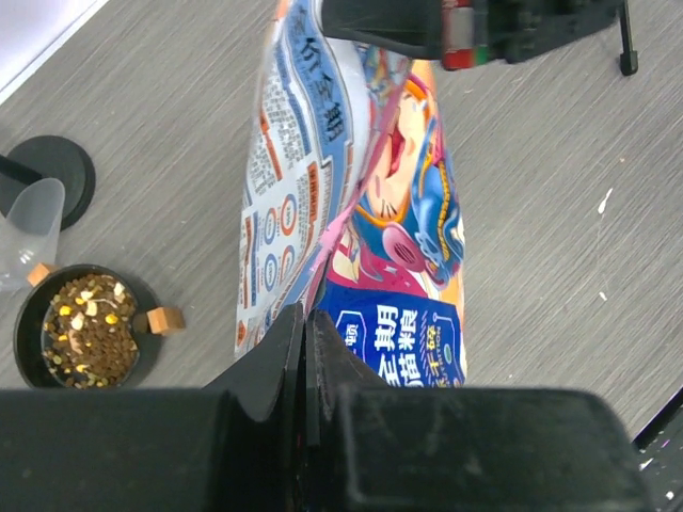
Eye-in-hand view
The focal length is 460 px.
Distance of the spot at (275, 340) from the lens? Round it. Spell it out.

Eleven centimetres

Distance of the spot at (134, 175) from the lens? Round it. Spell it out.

Forty-eight centimetres

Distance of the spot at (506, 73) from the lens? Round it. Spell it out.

Forty-eight centimetres

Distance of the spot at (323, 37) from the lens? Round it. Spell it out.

Twenty centimetres

